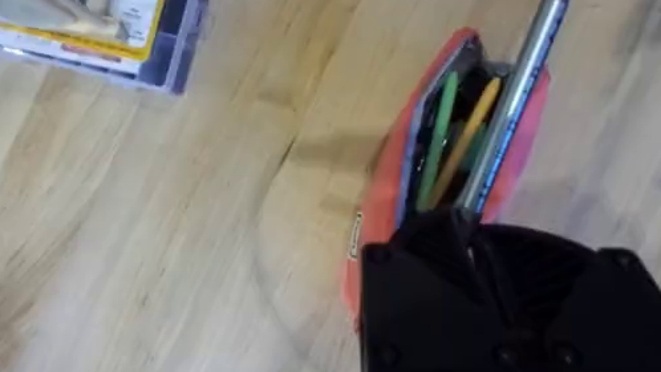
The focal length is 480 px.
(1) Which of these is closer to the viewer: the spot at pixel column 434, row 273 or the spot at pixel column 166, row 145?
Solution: The spot at pixel column 434, row 273
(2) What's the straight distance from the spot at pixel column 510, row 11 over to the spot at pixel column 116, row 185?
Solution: 37.3 centimeters
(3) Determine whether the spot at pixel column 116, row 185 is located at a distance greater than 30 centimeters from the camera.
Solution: Yes
